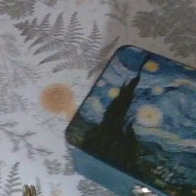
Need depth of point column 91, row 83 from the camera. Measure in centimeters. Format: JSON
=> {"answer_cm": 47.1}
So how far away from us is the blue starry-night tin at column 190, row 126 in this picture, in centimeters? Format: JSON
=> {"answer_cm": 35.6}
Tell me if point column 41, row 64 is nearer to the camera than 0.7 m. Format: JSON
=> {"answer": true}
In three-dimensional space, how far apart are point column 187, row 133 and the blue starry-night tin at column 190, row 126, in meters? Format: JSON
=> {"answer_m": 0.007}
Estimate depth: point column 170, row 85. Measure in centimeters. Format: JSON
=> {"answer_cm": 37.9}
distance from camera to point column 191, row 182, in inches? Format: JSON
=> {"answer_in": 13.0}
